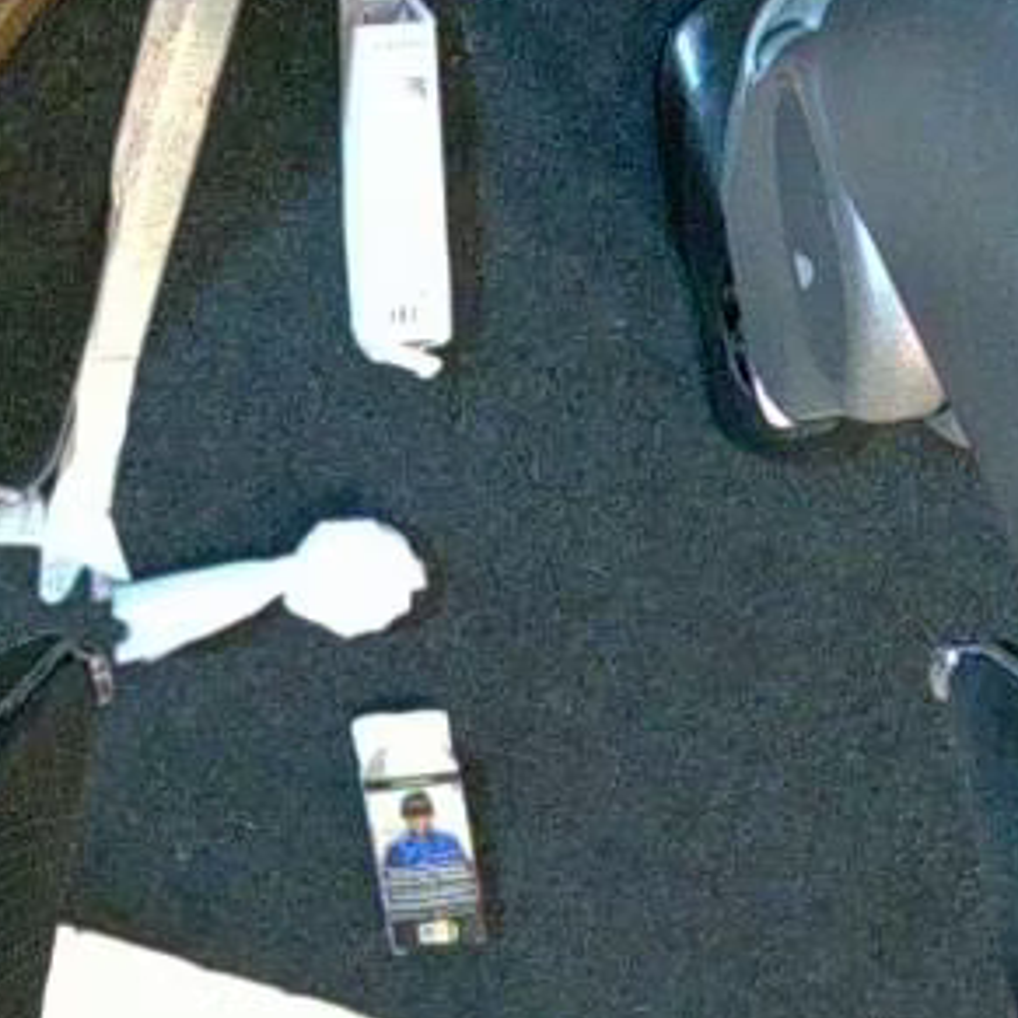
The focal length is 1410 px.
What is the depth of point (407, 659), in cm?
65.6
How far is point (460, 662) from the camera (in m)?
0.656
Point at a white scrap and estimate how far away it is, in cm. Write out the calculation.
Pixel: (355, 578)
Endpoints: (114, 605), (424, 571)
Span in pixels = √((424 − 114)² + (605 − 571)²) = 312 px
Physical span ≈ 14.4 cm
Distance = focal length × physical span ÷ span in pixels = 1410 × 14.4 ÷ 312 = 65.1 cm
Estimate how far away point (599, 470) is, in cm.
63.0
